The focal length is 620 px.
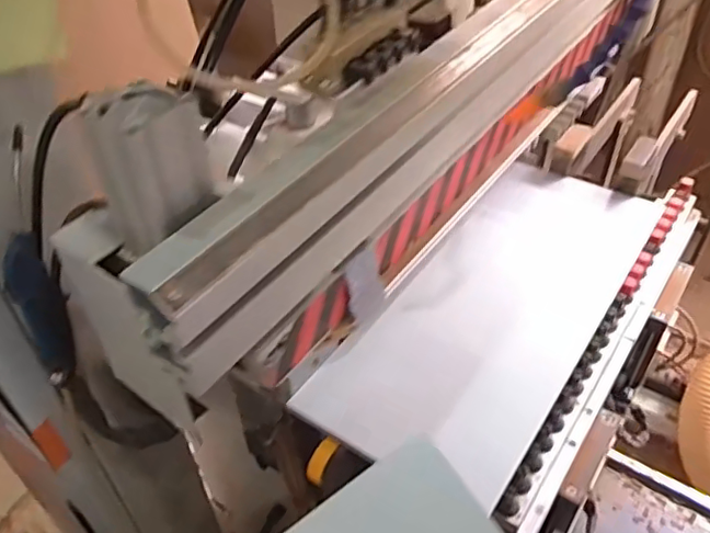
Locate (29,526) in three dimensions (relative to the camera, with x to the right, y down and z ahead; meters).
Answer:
(-0.820, 0.655, 1.515)

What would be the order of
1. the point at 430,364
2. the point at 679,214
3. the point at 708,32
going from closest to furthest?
1. the point at 430,364
2. the point at 679,214
3. the point at 708,32

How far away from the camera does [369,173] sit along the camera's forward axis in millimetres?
544

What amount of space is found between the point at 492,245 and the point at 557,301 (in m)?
0.12

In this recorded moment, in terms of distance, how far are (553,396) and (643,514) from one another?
78.0cm

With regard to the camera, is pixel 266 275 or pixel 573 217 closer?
pixel 266 275

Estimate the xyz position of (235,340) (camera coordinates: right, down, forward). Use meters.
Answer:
(-0.091, 0.056, 0.465)

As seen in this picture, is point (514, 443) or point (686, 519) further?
point (686, 519)

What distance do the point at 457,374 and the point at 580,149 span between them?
1.418 ft

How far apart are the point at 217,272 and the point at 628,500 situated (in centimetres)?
111.7

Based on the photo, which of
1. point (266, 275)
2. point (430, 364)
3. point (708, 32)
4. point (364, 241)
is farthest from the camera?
point (708, 32)

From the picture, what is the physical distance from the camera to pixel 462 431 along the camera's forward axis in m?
0.59

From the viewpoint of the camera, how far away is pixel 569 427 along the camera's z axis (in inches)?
30.07

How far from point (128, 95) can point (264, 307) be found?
184 mm

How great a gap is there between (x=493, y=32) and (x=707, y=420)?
3.712 feet

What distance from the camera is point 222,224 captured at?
17.49 inches

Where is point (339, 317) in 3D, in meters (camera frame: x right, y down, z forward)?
(-0.016, 0.049, 0.596)

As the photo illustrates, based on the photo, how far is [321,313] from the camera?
1.853ft

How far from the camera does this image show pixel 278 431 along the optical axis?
712mm

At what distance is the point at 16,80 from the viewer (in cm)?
55.6

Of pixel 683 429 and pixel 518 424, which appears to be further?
pixel 683 429

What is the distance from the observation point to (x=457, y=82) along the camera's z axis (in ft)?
2.04

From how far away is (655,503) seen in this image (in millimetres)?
1229
